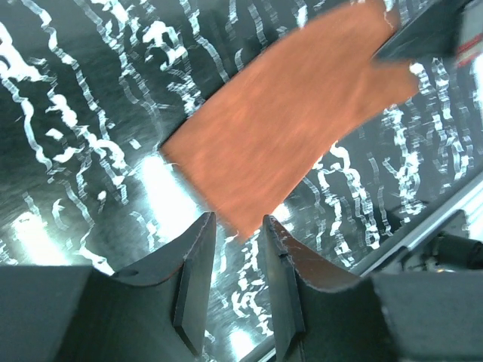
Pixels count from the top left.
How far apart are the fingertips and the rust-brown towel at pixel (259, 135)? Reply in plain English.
Around 20.5 cm to the rust-brown towel at pixel (259, 135).
